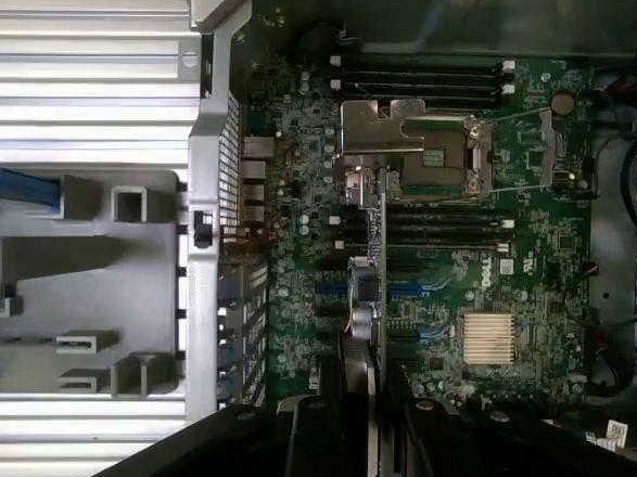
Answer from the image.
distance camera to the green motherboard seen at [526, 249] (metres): 0.368
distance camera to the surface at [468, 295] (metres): 0.370
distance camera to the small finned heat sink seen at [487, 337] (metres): 0.367
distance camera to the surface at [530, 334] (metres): 0.369
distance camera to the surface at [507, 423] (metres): 0.096
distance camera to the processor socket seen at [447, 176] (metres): 0.368
